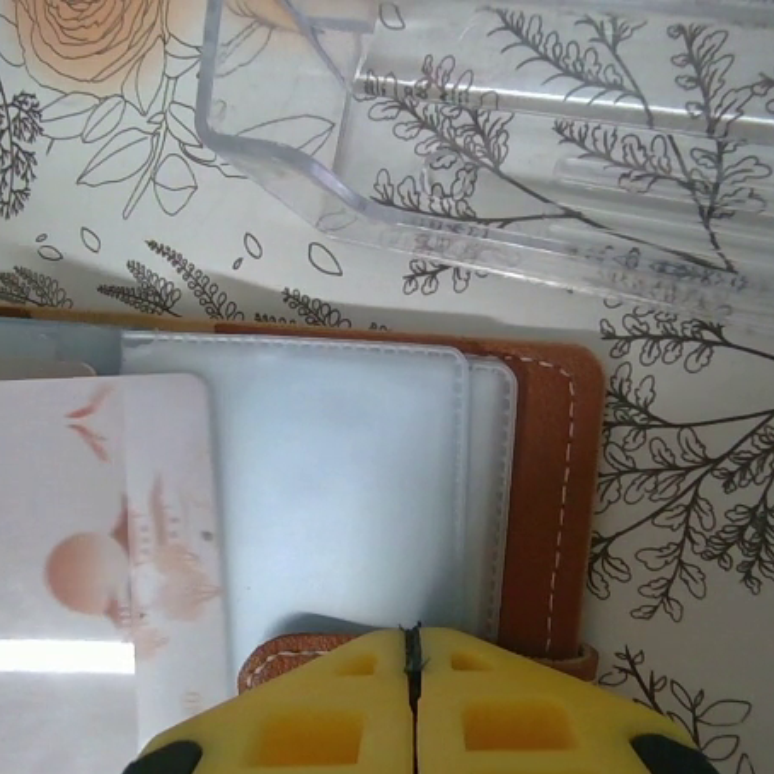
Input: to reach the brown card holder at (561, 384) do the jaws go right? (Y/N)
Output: Y
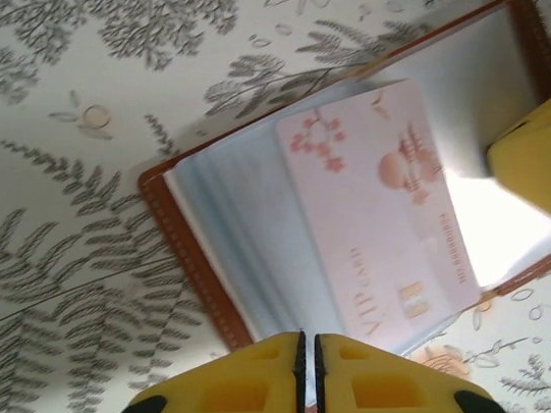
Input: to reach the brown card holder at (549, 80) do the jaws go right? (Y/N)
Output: Y
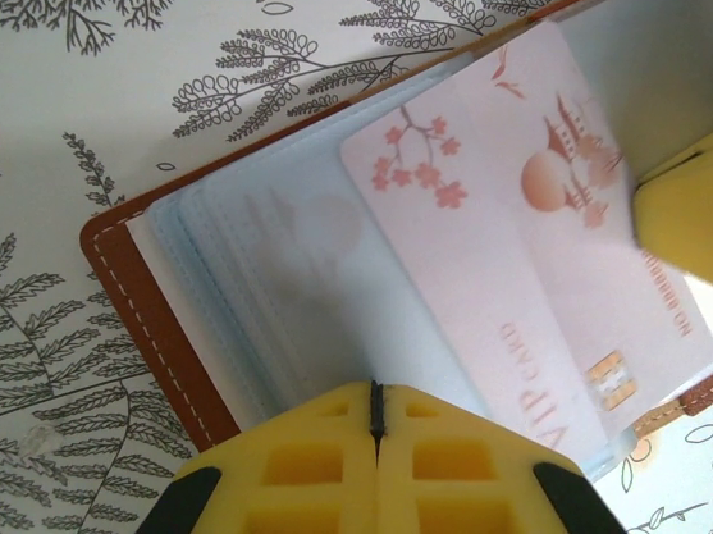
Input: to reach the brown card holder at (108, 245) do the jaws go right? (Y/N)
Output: N
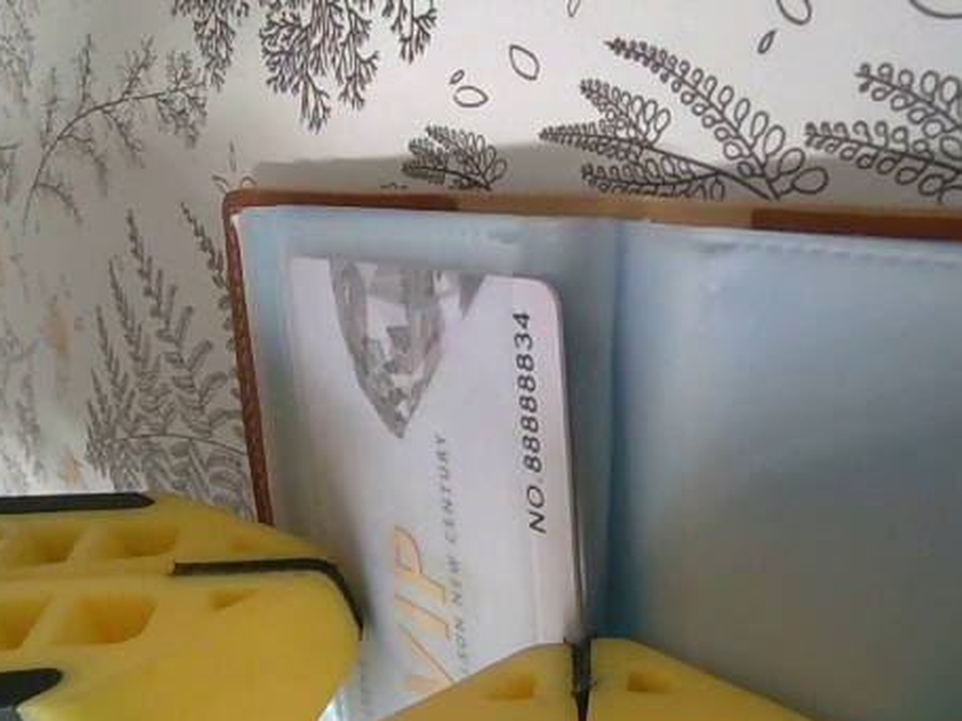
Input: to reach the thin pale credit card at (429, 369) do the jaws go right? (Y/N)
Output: N
